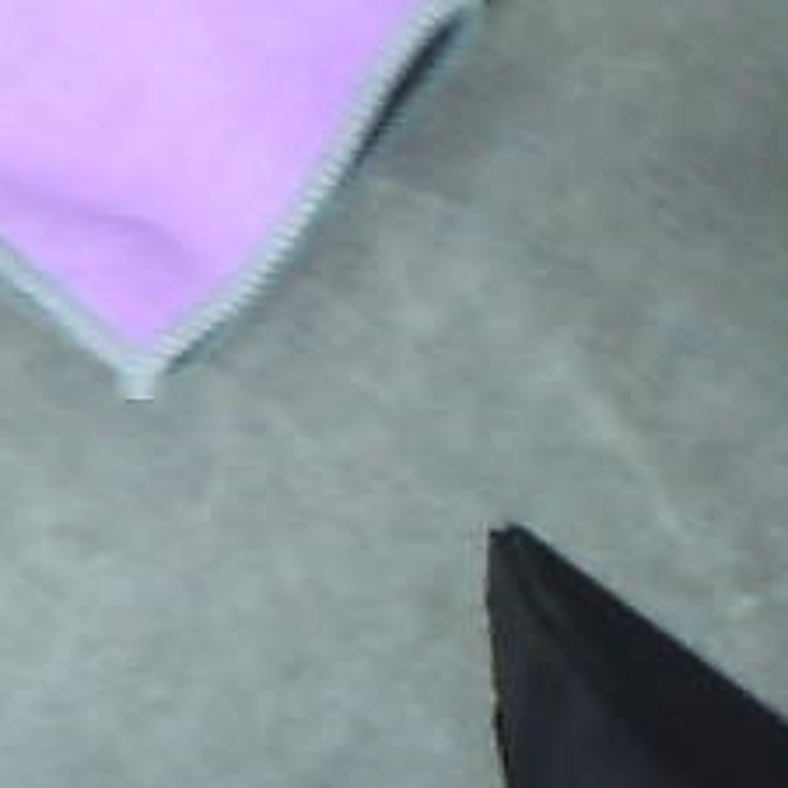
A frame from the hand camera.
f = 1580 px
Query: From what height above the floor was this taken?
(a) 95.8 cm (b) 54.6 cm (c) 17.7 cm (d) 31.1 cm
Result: (d)
